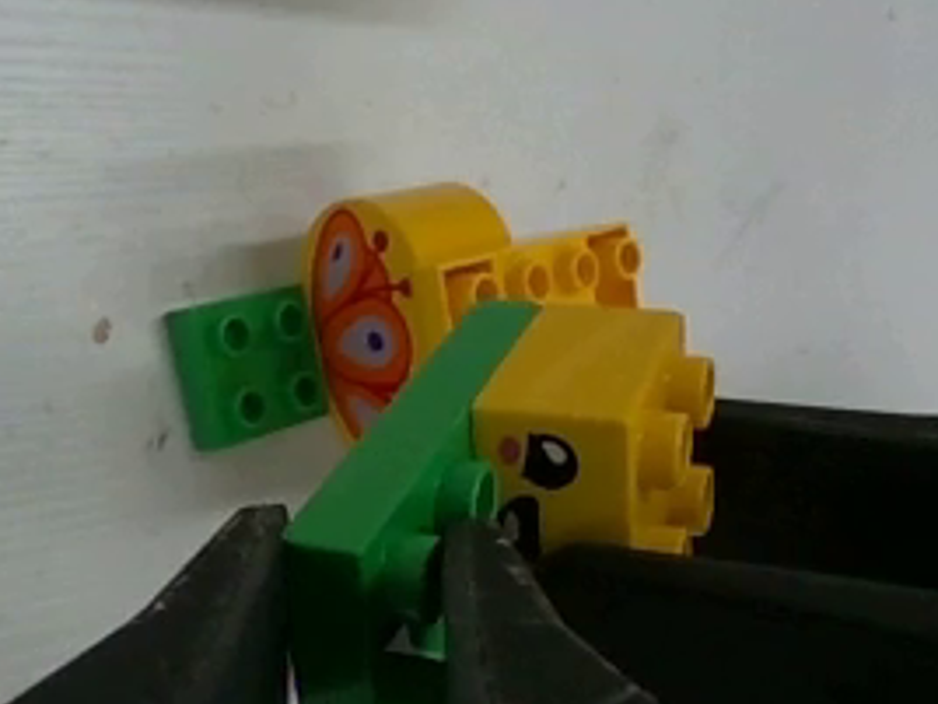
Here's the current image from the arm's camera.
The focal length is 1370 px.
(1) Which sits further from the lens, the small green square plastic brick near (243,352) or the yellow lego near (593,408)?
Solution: small green square plastic brick
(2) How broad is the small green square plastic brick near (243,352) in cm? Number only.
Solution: 3.2
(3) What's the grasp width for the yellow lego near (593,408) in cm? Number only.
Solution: 2.8
